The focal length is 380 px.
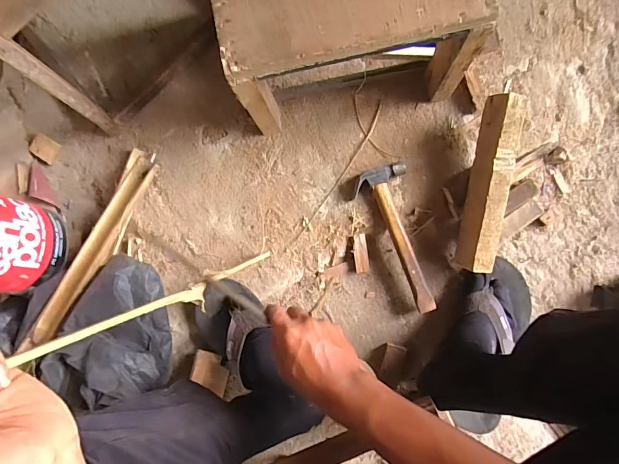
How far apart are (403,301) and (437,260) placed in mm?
94

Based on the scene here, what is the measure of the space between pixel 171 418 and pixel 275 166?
0.409 metres

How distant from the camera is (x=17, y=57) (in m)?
0.467

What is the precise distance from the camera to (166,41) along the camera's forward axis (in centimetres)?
68.6

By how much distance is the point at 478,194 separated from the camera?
22.95 inches

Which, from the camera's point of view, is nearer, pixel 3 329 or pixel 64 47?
pixel 3 329

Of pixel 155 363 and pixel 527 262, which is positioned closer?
pixel 155 363

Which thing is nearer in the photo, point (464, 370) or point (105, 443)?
point (105, 443)

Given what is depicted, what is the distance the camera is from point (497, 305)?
0.588 metres

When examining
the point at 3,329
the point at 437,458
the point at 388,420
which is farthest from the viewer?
the point at 3,329

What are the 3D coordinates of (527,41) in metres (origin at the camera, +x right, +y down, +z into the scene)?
(0.362, -0.316, 0.635)

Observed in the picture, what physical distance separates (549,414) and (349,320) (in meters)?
0.311

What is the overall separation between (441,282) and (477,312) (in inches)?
3.23

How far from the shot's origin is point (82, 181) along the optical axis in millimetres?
690

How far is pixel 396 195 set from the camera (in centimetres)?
63.4

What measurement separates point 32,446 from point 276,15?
0.463 meters

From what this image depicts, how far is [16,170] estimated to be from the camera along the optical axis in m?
0.687

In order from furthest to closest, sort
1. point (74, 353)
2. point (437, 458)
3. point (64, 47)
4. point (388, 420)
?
point (64, 47), point (74, 353), point (388, 420), point (437, 458)

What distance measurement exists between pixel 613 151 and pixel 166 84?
0.776 meters

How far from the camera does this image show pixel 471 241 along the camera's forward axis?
589 mm

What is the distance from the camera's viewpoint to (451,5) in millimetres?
435

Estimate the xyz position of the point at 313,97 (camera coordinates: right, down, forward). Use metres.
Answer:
(0.008, -0.231, 0.659)

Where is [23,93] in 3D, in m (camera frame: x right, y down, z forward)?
(-0.538, -0.262, 0.721)
